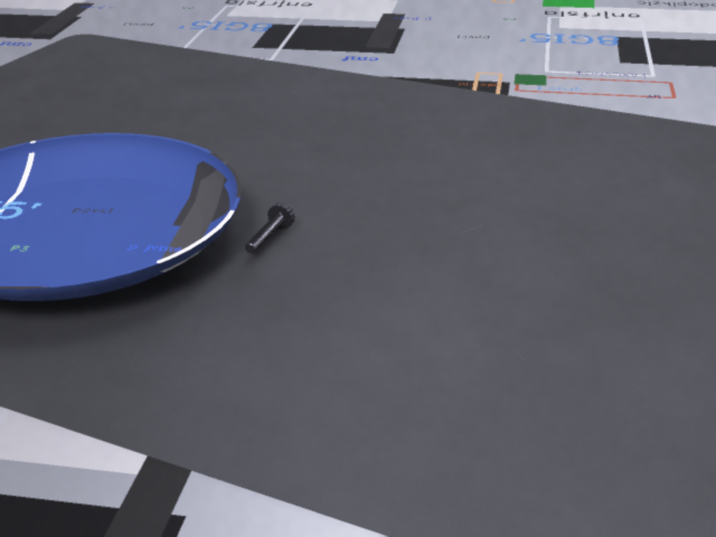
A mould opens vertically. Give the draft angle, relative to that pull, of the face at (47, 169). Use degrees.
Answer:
56 deg.
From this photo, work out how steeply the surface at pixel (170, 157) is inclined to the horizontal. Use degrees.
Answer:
45 deg.
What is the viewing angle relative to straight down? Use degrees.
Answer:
59 deg.
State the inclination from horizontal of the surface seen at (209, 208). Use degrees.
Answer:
31 deg.
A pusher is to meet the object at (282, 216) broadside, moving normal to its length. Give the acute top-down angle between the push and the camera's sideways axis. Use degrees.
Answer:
22 deg.
